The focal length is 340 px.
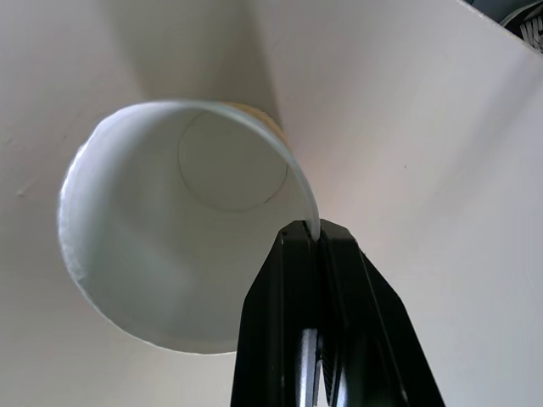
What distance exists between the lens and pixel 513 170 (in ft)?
0.590

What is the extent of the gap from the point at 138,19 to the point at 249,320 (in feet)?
0.464

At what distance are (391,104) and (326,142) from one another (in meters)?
0.036

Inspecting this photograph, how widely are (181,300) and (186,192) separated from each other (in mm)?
60

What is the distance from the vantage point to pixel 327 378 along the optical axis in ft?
0.223

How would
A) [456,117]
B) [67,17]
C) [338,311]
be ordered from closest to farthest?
1. [338,311]
2. [67,17]
3. [456,117]

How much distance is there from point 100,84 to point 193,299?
11.1 centimetres

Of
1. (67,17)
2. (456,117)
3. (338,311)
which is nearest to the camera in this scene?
(338,311)

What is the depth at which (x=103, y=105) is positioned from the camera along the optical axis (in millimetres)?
155

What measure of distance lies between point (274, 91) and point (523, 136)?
0.433 feet

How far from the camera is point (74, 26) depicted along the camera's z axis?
14.2 centimetres

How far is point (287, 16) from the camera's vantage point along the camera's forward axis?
146 millimetres

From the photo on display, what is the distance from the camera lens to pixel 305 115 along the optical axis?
0.538 feet

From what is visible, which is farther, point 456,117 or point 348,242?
point 456,117

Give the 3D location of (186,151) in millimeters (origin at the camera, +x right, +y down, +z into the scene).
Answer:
(-39, -25, 154)

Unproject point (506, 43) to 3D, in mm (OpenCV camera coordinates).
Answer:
(109, -75, 154)

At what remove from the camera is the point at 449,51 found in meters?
0.155

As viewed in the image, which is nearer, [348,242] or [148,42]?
[348,242]

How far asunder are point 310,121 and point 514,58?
100 millimetres

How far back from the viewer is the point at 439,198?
0.184 metres

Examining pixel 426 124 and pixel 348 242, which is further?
pixel 426 124

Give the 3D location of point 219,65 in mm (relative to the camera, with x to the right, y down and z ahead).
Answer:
(-24, -64, 153)

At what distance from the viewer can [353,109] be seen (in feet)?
0.538
